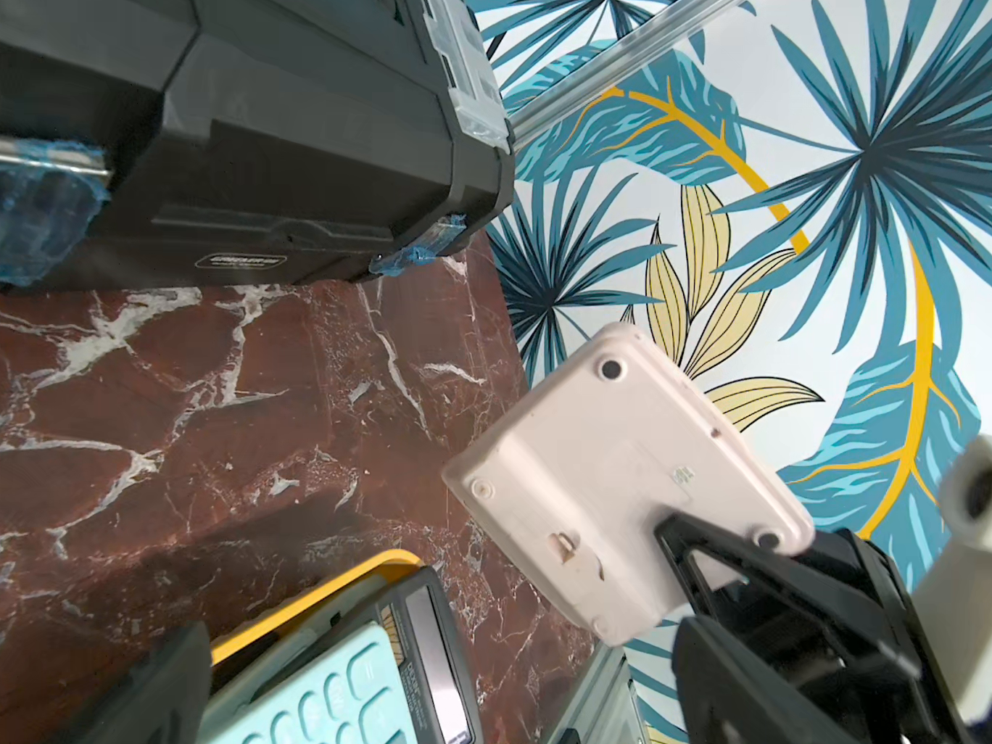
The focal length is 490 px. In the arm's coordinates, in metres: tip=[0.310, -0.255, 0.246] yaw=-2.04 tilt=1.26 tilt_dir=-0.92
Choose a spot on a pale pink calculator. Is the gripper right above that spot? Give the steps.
Pale pink calculator: pixel (613, 480)
Going straight down, the gripper lands at: (12, 666)
Gap right in the picture ≈ 0.130 m
Gap up in the picture ≈ 0.066 m
Picture right, in the arm's axes = (cos(yaw), sin(yaw)) = (cos(-2.04), sin(-2.04)) = (-0.452, -0.892)
Picture up, in the arm's axes = (-sin(yaw), cos(yaw)) = (0.892, -0.452)
Move = gap right × picture right + gap up × picture up = 0.130 × (-0.452, -0.892) + 0.066 × (0.892, -0.452) = (0.000, -0.146) m
Goal = tip + move = (0.310, -0.255) + (0.000, -0.146) = (0.310, -0.401) m
Distance to move = √(0.000² + (-0.146)²) = 0.146 m
Lined up (within 0.02 m)? 0.146 ≥ 0.02, so no
